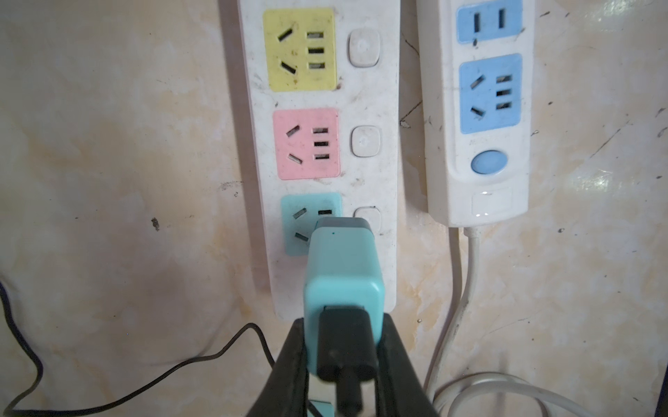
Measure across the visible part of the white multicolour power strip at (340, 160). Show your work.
True size ≈ 7.6 cm
Edges: (256, 160), (397, 160)
Size in pixels = 397 − 256 = 141 px
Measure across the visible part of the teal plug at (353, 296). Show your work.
True size ≈ 2.5 cm
Edges: (303, 296), (384, 296)
Size in pixels = 384 − 303 = 81 px
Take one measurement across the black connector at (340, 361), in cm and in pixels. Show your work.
True size ≈ 1.6 cm
Edges: (317, 361), (378, 361)
Size in pixels = 378 − 317 = 61 px
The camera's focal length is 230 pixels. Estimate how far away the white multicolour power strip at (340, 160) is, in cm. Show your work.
Depth = focal length × true size / size in pixels = 230 × 7.6 / 141 = 12.4 cm
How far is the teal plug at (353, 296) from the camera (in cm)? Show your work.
Depth = focal length × true size / size in pixels = 230 × 2.5 / 81 = 7.1 cm
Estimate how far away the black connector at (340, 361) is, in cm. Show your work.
Depth = focal length × true size / size in pixels = 230 × 1.6 / 61 = 6.0 cm
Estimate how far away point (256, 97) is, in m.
0.118
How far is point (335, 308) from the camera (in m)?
0.071
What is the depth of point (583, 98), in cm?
15.7
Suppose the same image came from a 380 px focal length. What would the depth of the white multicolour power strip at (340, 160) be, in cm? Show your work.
Depth = focal length × true size / size in pixels = 380 × 7.6 / 141 = 20.5 cm
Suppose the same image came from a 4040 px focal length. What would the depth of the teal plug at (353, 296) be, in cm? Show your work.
Depth = focal length × true size / size in pixels = 4040 × 2.5 / 81 = 124.7 cm
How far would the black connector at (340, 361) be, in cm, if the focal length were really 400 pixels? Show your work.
Depth = focal length × true size / size in pixels = 400 × 1.6 / 61 = 10.5 cm
